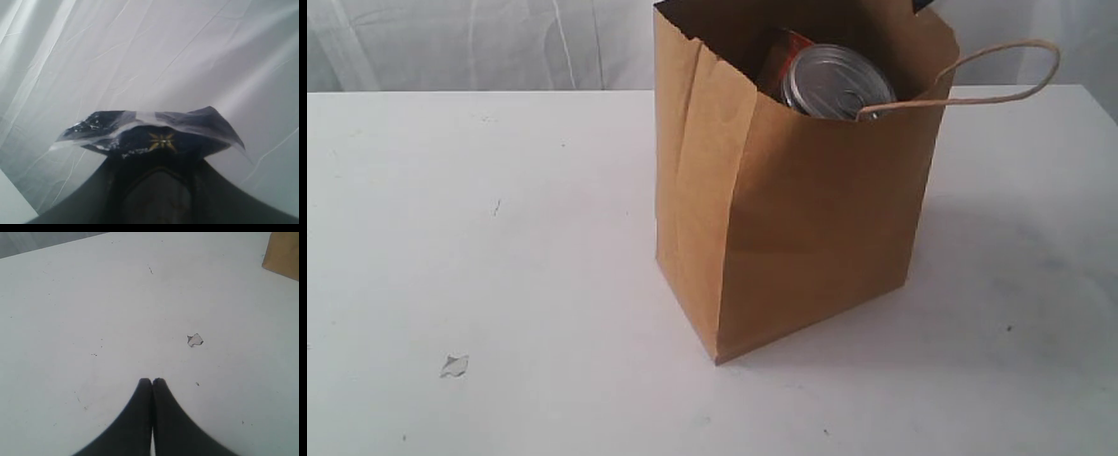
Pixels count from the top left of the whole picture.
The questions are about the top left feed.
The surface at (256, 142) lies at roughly 22.2 in from the camera.
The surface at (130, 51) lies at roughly 28.3 in from the camera.
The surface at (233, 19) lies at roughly 24.0 in from the camera.
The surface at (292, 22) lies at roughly 22.0 in from the camera.
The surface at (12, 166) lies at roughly 35.6 in from the camera.
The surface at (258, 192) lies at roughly 21.9 in from the camera.
